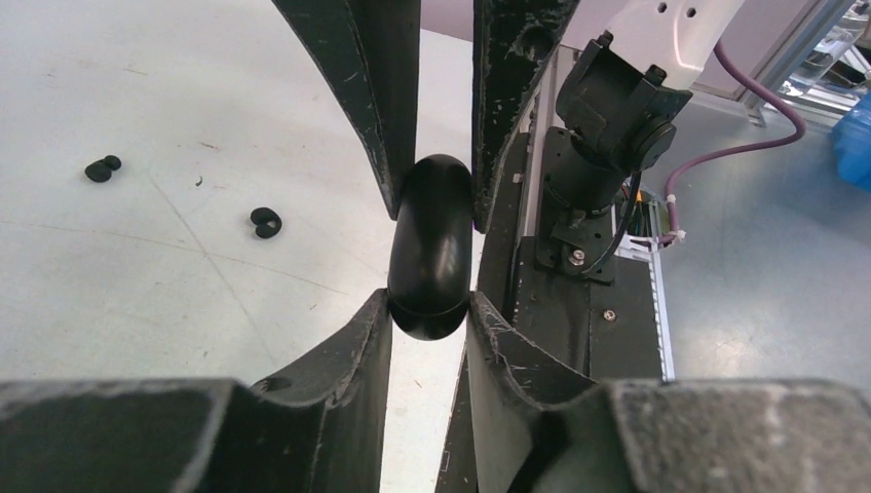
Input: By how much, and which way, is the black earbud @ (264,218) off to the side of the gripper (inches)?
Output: 5.4 in to the left
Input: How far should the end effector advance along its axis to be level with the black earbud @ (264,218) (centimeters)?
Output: 16.3 cm
